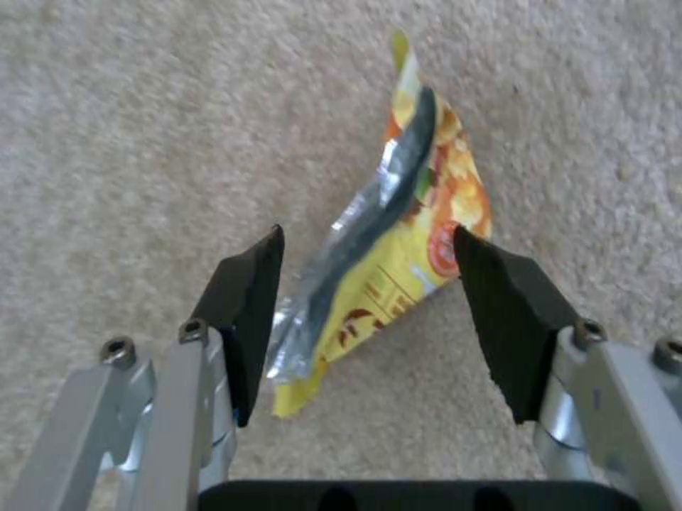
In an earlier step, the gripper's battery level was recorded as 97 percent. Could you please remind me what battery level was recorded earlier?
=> It was 97 percent.
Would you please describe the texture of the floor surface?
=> The floor surface has a speckled, carpet-like texture in beige and greyish tones.
Work out how far the spot at (188, 43) is from the spot at (345, 59). [centimetres]
=> 7.9cm
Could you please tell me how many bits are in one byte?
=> Eight bits.
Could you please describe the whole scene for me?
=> A crumpled, mostly yellow wrapper with orange and red printing and a silvery side lies on a beige, speckled carpet-like surface. Two black gripper fingers on grey metal linkages reach in from the lower left and lower right, on either side of the wrapper.
What is the depth value of the spot at (34, 40)? [centimetres]
=> 18.3cm
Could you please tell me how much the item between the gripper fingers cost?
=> Sorry, the photo can't show its price.
So how far is the crumpled yellow wrapper at (398, 270) from the spot at (415, 320)? [centimetres]
=> 1.9cm
Please tell me the depth of the crumpled yellow wrapper at (398, 270) as seen from the camera. [centimetres]
=> 14.0cm
